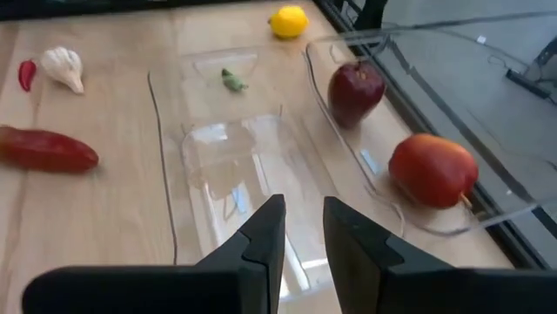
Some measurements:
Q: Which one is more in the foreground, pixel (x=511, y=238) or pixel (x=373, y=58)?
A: Pixel (x=511, y=238) is closer.
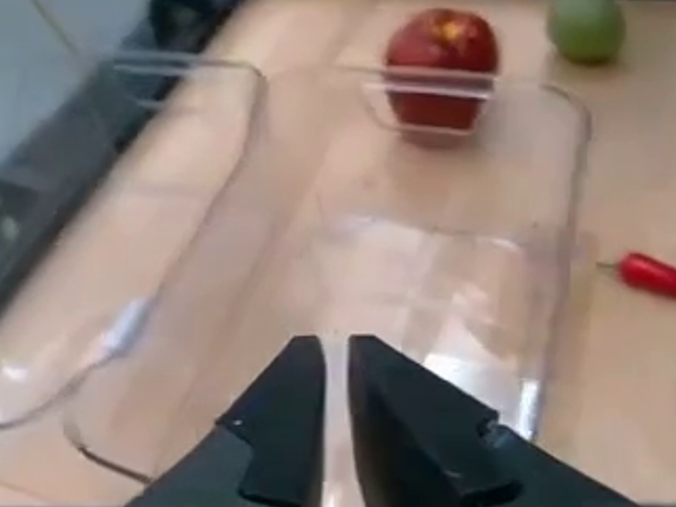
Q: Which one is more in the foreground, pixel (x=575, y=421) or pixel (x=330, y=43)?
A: Pixel (x=575, y=421) is closer.
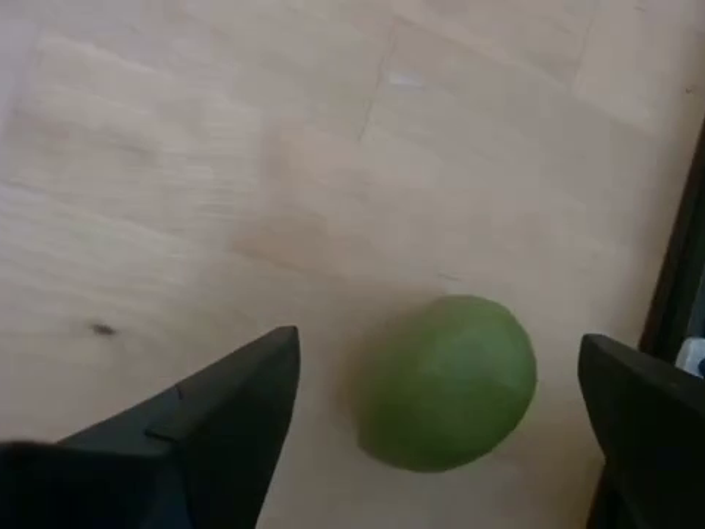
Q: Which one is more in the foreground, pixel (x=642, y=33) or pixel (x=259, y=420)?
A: Pixel (x=259, y=420) is closer.
